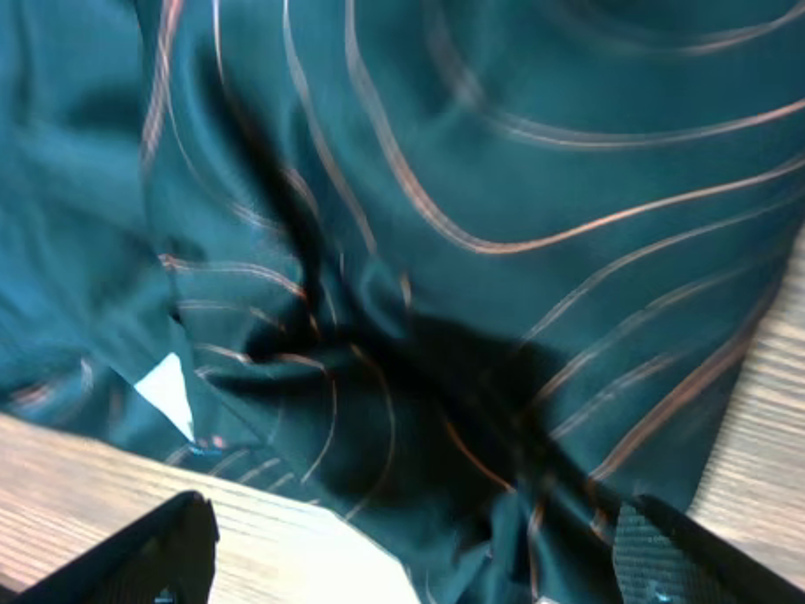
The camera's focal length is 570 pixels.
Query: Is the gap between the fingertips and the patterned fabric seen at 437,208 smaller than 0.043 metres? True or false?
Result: false
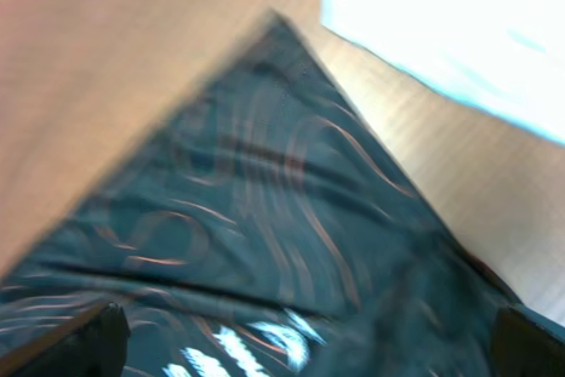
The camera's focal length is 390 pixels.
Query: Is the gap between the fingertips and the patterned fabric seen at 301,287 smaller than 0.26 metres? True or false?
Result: true
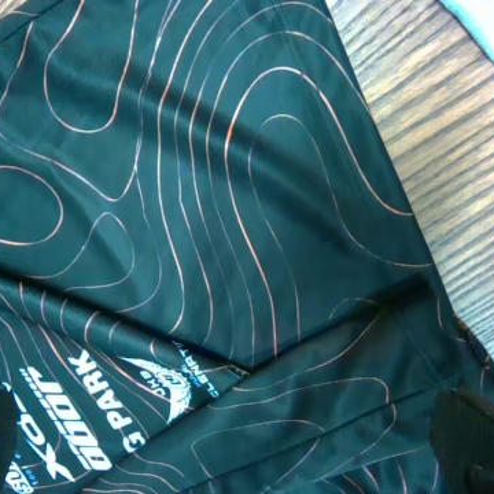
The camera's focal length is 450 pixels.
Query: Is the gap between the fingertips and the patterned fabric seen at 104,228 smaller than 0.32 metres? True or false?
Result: true
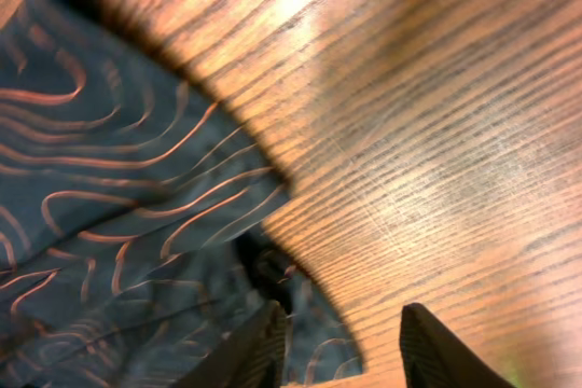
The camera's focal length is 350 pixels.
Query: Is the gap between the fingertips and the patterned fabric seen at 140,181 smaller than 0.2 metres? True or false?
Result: true
